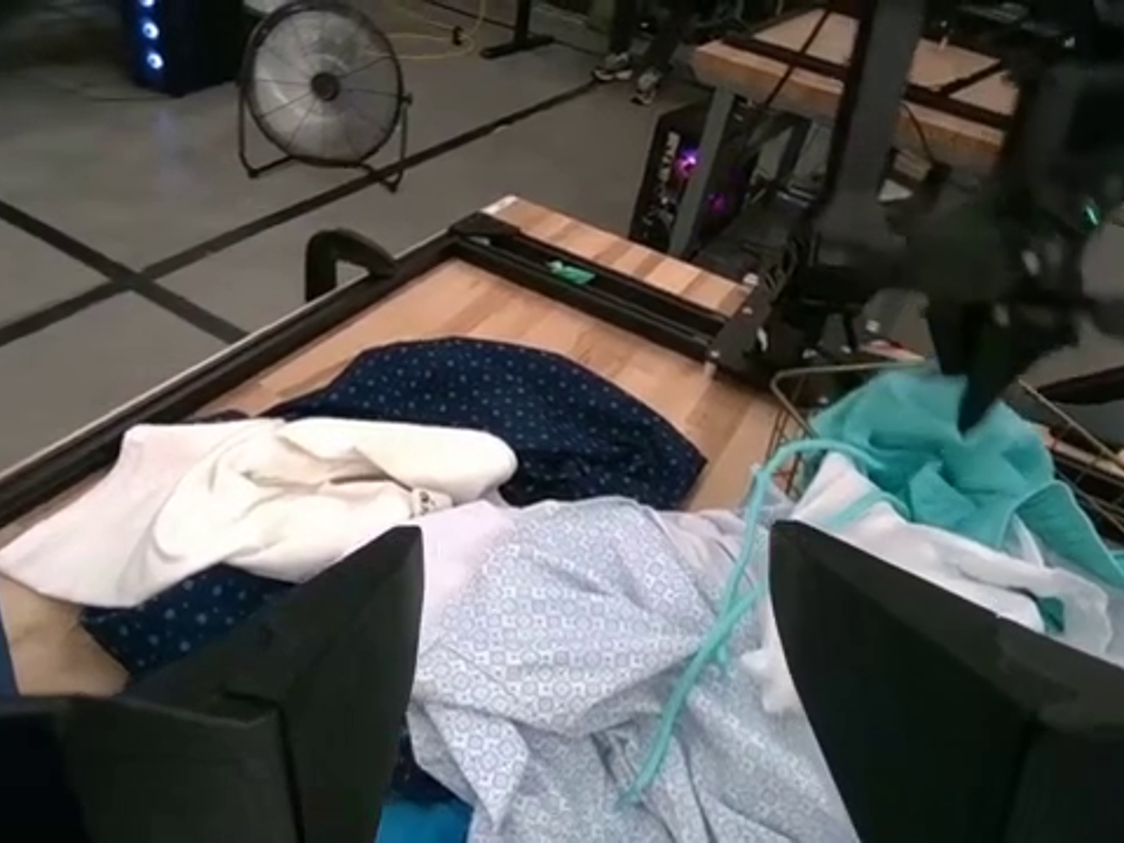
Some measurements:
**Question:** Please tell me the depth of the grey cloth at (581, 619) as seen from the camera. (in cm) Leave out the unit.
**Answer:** 39.5

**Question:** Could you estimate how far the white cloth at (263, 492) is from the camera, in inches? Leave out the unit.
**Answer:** 17.7

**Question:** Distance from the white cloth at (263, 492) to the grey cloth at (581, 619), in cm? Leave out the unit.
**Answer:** 20.3

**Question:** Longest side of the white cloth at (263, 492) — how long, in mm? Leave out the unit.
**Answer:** 308

